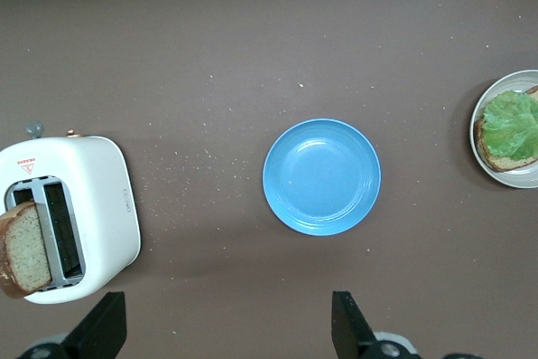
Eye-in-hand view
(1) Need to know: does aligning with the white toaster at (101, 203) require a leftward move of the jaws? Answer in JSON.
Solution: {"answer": true}
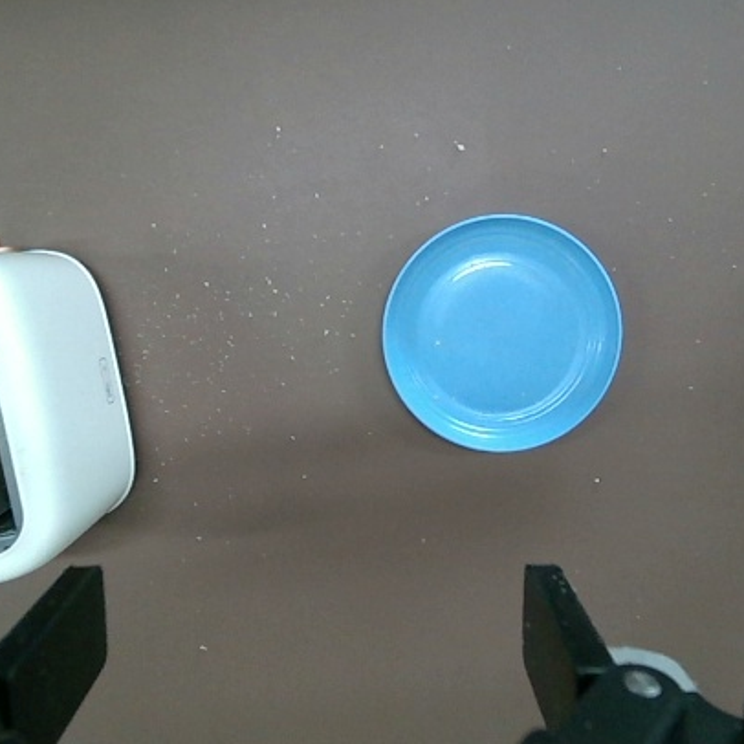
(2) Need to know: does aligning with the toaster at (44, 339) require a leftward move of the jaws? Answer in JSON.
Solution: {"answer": true}
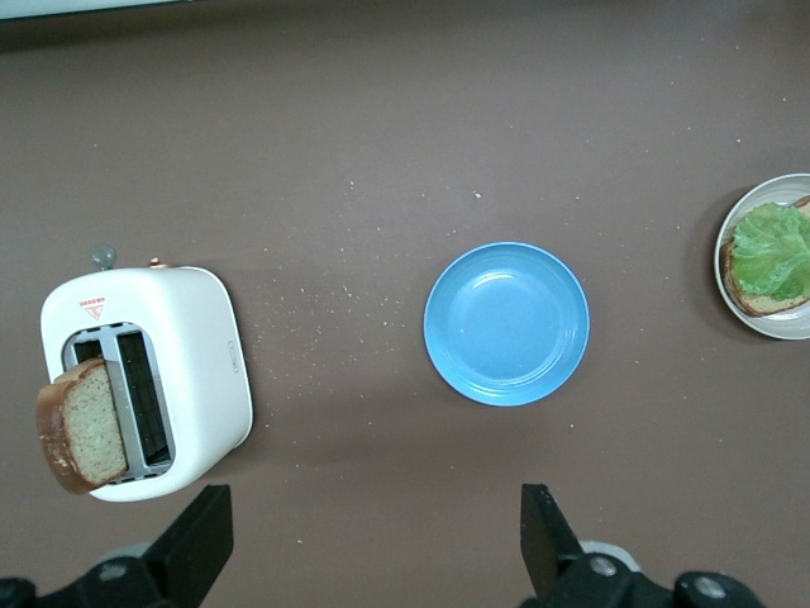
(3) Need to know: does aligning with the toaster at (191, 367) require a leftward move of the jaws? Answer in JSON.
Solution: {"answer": true}
